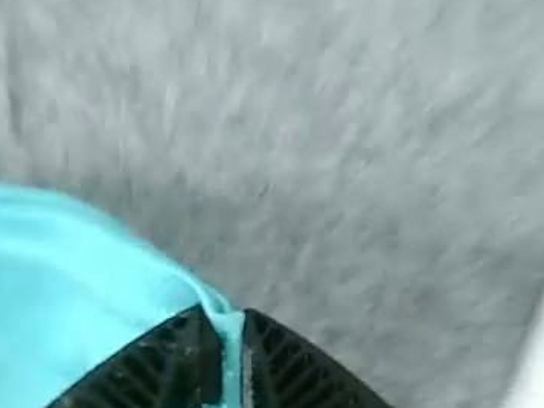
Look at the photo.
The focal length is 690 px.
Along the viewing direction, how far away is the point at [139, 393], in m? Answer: 0.105 meters.
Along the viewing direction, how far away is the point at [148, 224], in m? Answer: 0.187 meters.
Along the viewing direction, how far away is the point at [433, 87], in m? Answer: 0.183 meters.
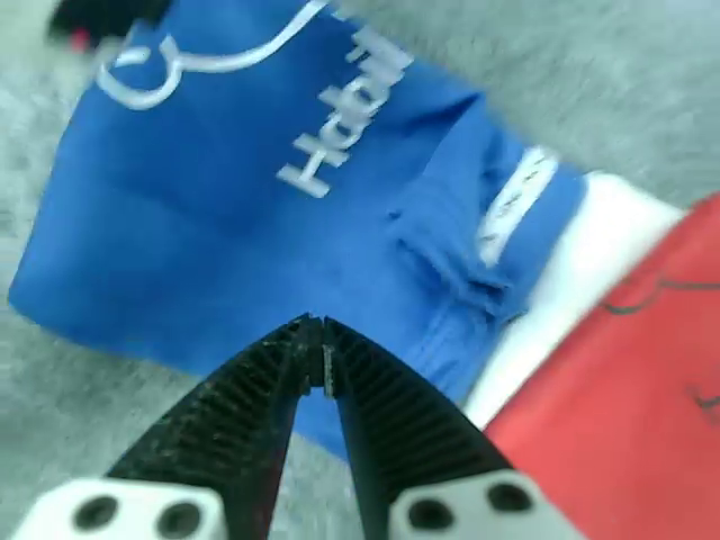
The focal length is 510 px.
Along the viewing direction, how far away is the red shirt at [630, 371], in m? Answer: 0.188 meters.
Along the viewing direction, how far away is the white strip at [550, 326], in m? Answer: 0.199 meters.
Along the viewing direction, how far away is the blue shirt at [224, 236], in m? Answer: 0.207 meters.
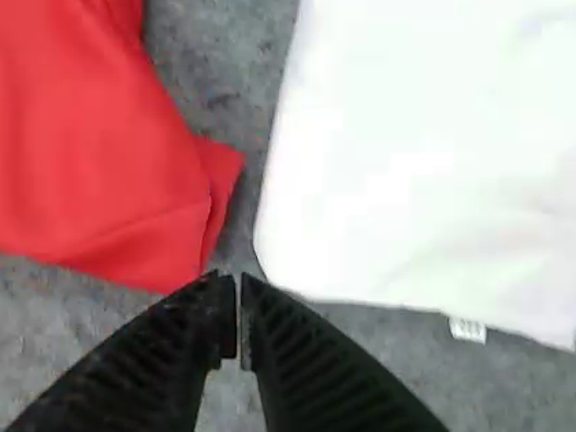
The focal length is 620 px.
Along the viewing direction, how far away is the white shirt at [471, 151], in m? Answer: 0.240 meters.
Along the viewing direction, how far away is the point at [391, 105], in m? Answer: 0.233 meters.
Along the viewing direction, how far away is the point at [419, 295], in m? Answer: 0.246 meters.
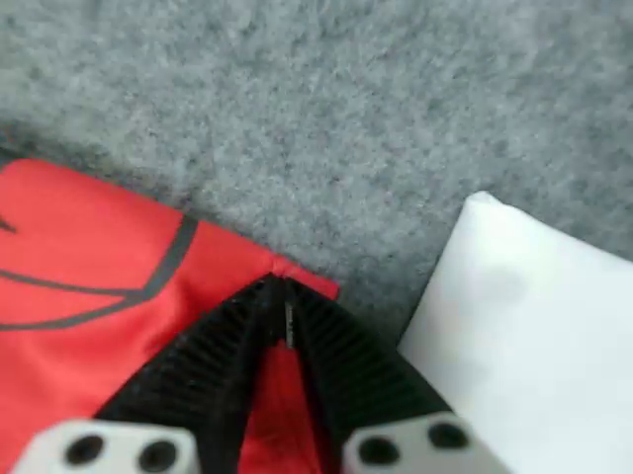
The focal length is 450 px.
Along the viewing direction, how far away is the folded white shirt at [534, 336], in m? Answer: 0.107 meters.
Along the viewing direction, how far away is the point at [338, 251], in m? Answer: 0.122 meters.
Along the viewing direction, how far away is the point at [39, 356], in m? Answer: 0.116 meters.
